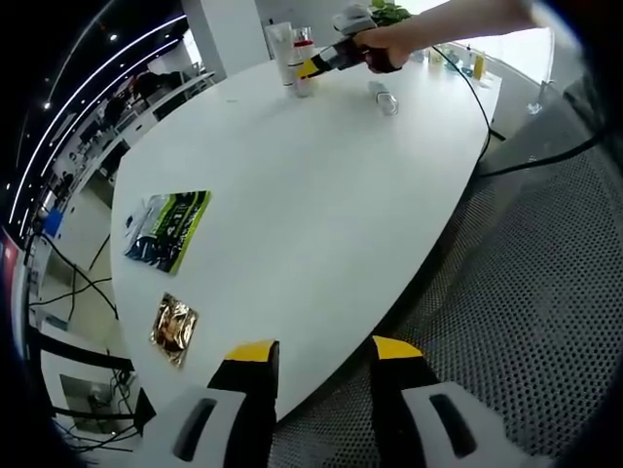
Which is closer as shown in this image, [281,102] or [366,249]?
[366,249]

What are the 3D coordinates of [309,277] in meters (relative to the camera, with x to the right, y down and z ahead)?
(-0.009, 0.025, 0.164)

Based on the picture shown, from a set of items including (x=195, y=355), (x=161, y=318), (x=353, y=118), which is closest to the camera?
(x=195, y=355)

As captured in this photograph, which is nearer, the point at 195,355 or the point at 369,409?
the point at 369,409

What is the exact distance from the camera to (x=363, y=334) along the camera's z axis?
0.14 meters

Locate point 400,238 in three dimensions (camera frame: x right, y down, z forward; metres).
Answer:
(0.069, -0.007, 0.169)

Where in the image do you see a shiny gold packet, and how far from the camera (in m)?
(172, 331), 0.154 m

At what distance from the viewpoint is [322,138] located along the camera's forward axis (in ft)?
0.83

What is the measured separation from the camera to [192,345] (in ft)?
0.48

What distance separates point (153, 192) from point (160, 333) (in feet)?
0.89

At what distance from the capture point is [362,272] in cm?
16.0

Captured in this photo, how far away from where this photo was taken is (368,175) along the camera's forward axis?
20.8 centimetres

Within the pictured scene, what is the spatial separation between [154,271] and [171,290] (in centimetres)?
5.0

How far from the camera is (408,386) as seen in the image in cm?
6.0

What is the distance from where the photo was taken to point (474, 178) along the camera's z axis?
0.20 metres

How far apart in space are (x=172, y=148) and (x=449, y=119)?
0.59 metres

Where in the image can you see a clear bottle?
(384, 97)

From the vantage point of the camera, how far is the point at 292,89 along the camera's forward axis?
13.30 inches
